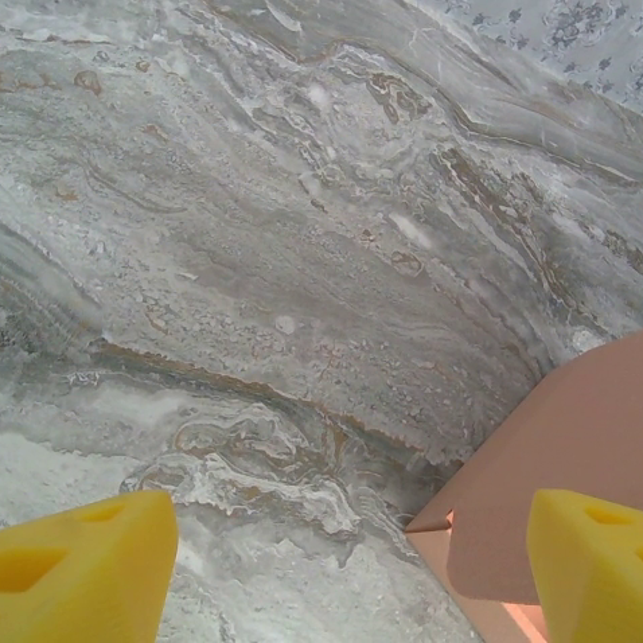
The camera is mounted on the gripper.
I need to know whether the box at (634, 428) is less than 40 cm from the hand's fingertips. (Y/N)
Y

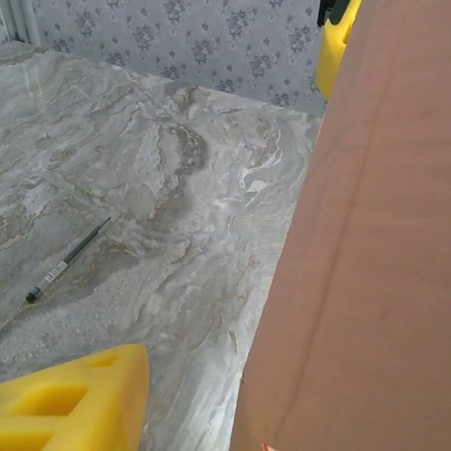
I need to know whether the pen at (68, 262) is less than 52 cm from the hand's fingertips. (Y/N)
Y

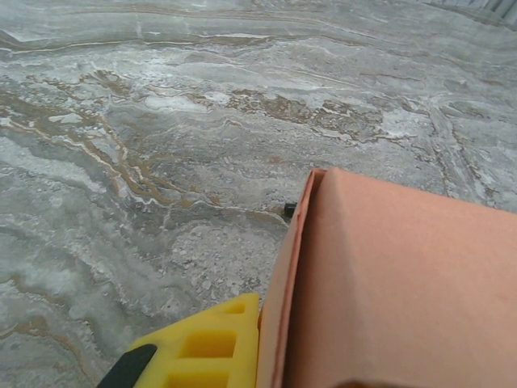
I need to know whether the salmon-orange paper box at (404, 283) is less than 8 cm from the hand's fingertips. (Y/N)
Y

